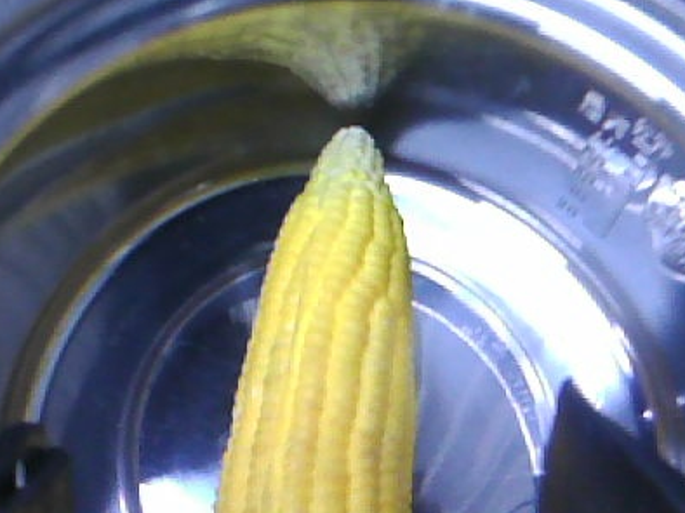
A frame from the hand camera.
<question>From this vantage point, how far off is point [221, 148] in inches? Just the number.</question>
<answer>10.3</answer>
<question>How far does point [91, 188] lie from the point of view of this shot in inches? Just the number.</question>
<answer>9.4</answer>
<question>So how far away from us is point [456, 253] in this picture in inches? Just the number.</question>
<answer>11.0</answer>
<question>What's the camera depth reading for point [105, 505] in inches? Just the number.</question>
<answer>9.7</answer>
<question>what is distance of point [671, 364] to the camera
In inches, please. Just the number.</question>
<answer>9.5</answer>
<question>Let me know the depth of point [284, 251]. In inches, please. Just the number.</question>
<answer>9.8</answer>
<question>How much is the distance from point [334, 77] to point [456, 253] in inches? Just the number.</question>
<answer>2.8</answer>
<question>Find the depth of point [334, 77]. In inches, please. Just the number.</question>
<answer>9.8</answer>
